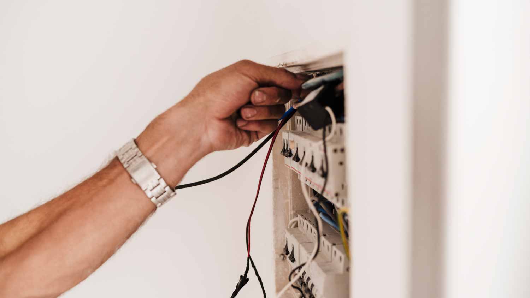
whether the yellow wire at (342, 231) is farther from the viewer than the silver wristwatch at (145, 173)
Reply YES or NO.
NO.
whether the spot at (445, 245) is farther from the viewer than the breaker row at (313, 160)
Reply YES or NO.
NO.
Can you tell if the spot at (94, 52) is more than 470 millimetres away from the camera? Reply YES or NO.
YES.
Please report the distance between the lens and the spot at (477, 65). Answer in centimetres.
33.6 centimetres.
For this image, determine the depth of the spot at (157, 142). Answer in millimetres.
528 millimetres.
